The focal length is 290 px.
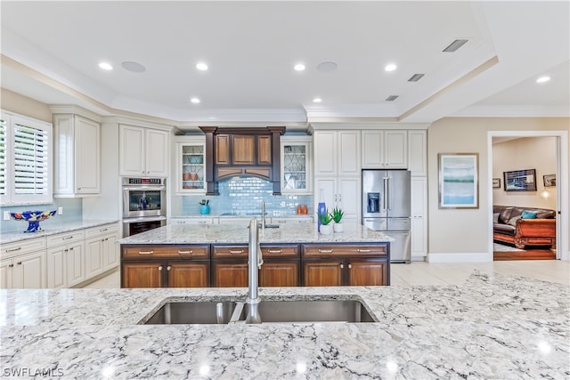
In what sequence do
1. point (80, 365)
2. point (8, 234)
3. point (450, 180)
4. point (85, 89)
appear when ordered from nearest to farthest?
point (80, 365) < point (8, 234) < point (85, 89) < point (450, 180)

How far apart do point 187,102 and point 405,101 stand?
3.57 metres

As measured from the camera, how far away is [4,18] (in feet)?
8.07

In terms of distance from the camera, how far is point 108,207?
15.1ft

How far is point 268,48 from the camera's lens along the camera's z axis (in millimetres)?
2986

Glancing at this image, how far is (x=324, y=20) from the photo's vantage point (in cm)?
250

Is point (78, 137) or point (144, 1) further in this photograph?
point (78, 137)

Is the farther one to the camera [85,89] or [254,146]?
[254,146]

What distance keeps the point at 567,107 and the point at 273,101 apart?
5206 mm

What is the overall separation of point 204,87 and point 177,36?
136cm

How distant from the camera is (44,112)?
3926 mm

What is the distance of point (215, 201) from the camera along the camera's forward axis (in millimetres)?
5938

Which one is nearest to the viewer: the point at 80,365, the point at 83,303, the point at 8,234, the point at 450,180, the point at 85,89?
the point at 80,365

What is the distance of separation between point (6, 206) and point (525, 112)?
7.94m

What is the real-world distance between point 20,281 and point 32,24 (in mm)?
2520

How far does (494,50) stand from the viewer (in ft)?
8.84

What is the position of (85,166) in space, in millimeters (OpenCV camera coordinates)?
(-2983, -347, 4305)

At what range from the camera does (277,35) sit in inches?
107

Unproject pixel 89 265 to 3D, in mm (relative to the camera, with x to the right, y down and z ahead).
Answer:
(-2705, 1048, 3975)

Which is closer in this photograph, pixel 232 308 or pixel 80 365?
pixel 80 365

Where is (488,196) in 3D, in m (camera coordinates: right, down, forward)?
(3.69, 0.11, 5.21)

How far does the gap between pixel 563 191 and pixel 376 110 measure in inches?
147

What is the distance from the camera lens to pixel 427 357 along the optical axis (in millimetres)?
681
